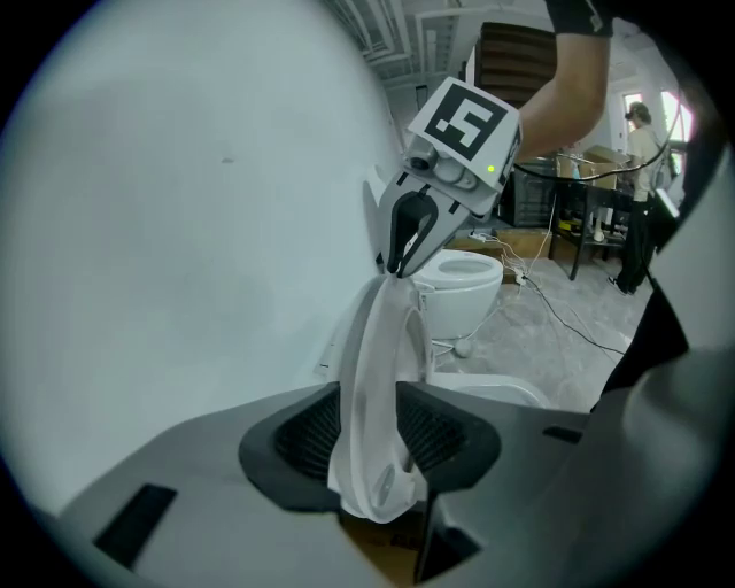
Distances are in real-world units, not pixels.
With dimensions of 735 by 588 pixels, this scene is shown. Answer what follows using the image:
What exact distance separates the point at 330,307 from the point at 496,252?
5.213 ft

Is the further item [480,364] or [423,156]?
[480,364]

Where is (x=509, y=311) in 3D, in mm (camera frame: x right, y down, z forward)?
(1003, 114, 1017)

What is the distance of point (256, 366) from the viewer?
0.845 feet

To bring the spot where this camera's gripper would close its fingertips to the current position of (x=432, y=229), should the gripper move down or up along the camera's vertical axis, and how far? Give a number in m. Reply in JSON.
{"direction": "up", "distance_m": 0.122}

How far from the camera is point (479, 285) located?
0.726 meters

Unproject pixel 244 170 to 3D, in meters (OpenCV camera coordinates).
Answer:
(-0.217, -0.222, 0.228)

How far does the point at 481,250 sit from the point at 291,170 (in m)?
1.583

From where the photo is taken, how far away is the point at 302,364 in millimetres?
365

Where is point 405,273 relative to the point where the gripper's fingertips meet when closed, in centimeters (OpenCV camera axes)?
(3.6, -7.8, 7.9)

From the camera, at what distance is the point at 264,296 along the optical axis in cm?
28.7

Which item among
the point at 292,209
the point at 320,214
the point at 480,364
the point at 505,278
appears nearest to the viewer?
the point at 292,209

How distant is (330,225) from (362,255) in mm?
244

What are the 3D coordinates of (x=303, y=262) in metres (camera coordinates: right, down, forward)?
(-0.147, -0.078, 0.387)

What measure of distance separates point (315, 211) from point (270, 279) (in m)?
0.237

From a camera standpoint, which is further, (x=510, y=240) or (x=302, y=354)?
(x=510, y=240)

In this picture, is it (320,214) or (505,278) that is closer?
(320,214)

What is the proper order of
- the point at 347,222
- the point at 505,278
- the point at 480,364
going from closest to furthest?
the point at 347,222 < the point at 480,364 < the point at 505,278

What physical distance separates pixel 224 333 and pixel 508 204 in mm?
2176

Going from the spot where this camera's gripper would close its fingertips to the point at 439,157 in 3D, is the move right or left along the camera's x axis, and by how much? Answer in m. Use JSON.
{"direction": "right", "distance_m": 0.061}

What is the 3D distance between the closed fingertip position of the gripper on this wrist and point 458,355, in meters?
1.018

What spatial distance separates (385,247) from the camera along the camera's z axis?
7.76 inches

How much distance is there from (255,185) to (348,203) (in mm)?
407

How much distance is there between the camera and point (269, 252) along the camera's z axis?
296 millimetres

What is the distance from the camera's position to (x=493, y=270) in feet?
2.460

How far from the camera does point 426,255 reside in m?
0.174

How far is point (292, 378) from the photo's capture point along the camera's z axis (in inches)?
13.01
